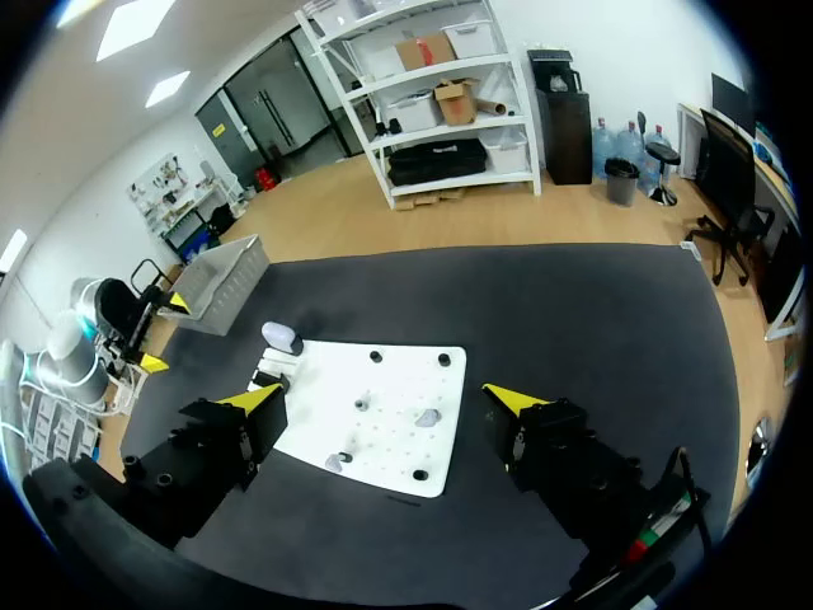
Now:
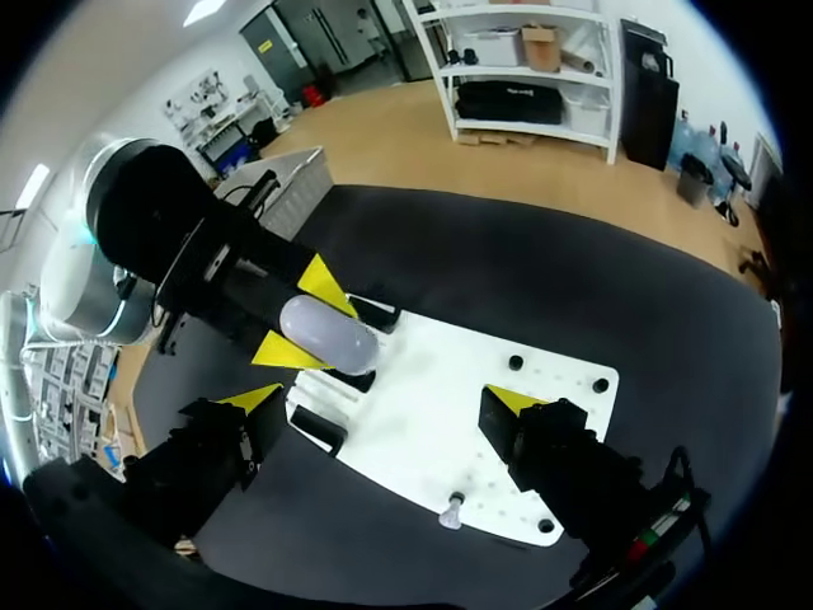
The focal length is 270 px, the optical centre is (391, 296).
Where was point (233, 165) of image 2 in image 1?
[195, 252]
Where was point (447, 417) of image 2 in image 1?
[336, 402]
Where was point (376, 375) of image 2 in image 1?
[292, 384]
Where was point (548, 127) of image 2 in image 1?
[474, 177]
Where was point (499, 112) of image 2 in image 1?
[428, 173]
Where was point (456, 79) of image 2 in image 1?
[387, 149]
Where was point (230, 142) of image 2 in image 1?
[191, 229]
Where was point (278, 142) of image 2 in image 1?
[235, 228]
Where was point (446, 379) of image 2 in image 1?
[334, 377]
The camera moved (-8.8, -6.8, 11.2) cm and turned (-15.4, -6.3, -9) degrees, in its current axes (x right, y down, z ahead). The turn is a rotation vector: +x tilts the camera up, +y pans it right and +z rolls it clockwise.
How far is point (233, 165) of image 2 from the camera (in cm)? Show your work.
Same point in image 1: (195, 252)
Lens distortion: too large to triangulate
Depth ≈ 277.5 cm
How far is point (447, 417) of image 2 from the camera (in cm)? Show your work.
Same point in image 1: (336, 402)
Lens distortion: too large to triangulate
Depth ≈ 20.3 cm
